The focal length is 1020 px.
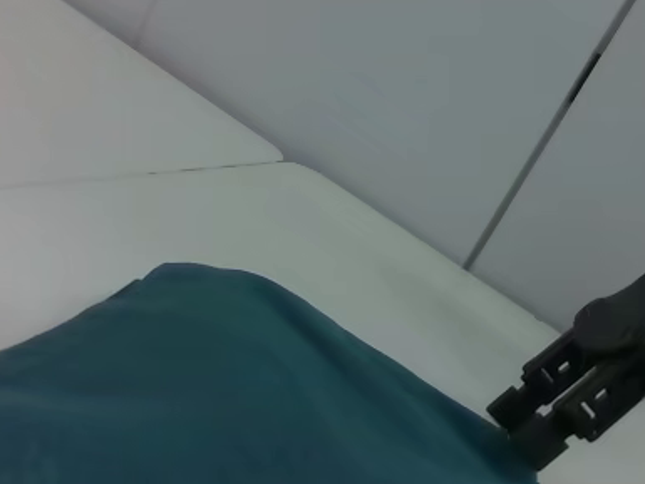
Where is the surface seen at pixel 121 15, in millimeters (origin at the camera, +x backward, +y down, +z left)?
(-960, -213, 189)

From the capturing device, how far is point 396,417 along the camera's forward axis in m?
0.52

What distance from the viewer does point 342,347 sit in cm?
55.6

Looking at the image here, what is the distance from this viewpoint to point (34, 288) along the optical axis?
0.48 meters

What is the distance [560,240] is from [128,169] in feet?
1.14

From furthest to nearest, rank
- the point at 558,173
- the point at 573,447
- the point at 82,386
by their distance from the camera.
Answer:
the point at 558,173 > the point at 573,447 > the point at 82,386

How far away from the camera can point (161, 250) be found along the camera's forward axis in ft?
1.94

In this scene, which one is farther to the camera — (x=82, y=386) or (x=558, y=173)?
(x=558, y=173)

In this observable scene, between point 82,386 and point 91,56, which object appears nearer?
point 82,386

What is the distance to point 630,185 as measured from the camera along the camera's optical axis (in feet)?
2.57

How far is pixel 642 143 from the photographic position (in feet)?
2.55

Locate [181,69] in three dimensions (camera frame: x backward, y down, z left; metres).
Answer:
(-0.939, -0.159, 0.129)

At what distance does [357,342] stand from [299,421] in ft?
0.38

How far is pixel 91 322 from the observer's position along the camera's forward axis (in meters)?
0.47

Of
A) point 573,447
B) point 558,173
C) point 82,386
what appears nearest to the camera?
point 82,386

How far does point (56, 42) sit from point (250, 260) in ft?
1.07

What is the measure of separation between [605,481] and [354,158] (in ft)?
1.22

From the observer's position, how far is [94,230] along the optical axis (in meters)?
0.57

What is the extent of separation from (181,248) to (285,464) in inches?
8.02

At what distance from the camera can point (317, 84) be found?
2.896 ft

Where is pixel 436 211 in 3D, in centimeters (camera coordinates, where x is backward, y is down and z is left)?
(-85.2, -2.5, -9.5)

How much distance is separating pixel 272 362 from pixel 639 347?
0.589 feet

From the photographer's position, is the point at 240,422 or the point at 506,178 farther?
the point at 506,178
